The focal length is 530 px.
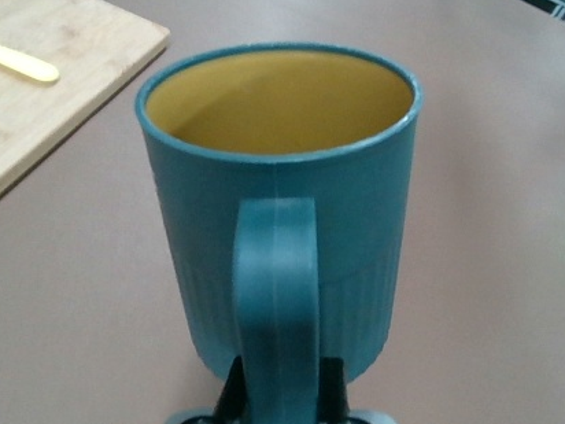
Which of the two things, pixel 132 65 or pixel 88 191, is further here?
pixel 132 65

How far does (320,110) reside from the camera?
183 millimetres

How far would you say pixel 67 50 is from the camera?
1.499 feet

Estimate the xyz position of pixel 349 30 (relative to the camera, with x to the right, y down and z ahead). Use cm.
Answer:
(9.6, -26.2, 75.3)

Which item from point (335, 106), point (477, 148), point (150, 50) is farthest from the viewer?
point (477, 148)

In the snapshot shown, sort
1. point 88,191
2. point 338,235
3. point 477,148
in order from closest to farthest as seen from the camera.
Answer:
point 338,235, point 88,191, point 477,148

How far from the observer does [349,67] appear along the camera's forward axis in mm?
173

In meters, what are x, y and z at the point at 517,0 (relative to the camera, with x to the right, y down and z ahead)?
(0.609, -0.548, 1.308)

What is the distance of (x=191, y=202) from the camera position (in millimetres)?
130

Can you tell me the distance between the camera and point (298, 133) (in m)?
0.188

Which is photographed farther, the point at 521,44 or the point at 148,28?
the point at 521,44

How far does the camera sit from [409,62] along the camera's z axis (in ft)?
2.446

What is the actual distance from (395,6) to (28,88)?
69.8 cm

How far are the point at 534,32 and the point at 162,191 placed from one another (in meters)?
1.228

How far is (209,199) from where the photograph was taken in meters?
0.126

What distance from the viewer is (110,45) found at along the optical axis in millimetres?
483

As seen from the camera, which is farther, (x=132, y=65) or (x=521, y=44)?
(x=521, y=44)

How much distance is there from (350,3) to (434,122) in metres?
0.323

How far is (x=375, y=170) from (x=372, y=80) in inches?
2.15

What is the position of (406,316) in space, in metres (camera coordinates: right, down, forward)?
(0.091, 0.076, 0.388)

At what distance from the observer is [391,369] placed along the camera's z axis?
0.349 m

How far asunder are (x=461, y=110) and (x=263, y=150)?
0.569 metres

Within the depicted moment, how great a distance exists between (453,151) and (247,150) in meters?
0.461
